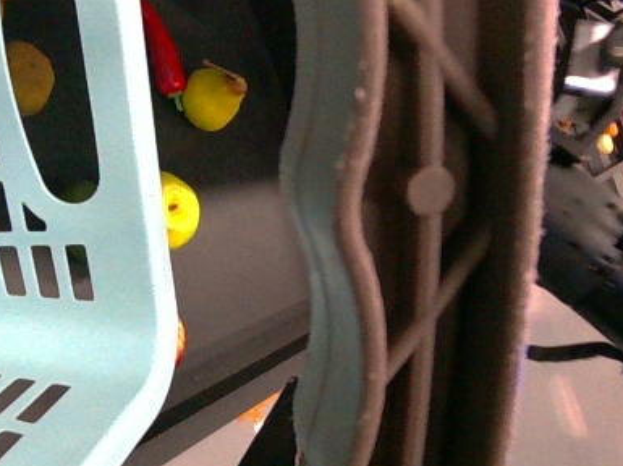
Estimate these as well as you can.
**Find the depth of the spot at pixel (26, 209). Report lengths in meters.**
Depth: 0.271 m.

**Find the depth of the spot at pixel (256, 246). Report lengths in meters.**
Depth: 0.762 m.

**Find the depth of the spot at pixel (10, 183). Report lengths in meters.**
Depth: 0.254 m.

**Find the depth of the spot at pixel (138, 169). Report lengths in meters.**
Depth: 0.240 m.

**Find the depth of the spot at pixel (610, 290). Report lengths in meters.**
Depth: 0.277 m.

